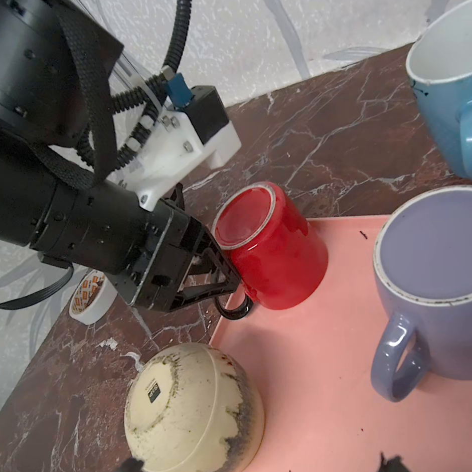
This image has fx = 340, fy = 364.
To pass between the red mug near [274, 246] and the cream mug near [193, 405] without going around either, which side of the cream mug near [193, 405] should the fingers skim past, right or left?
Right.

If y grows downward from the top of the photo, does the red mug near [274, 246] have a bigger y than the cream mug near [193, 405]?
No.

Someone behind the camera is looking at the cream mug near [193, 405]. Which way should they turn their head to see the red mug near [274, 246], right or left?
Right.

Want the pink tray near [467, 434] farther from the image centre? Push it from which side, right or left?
Left.

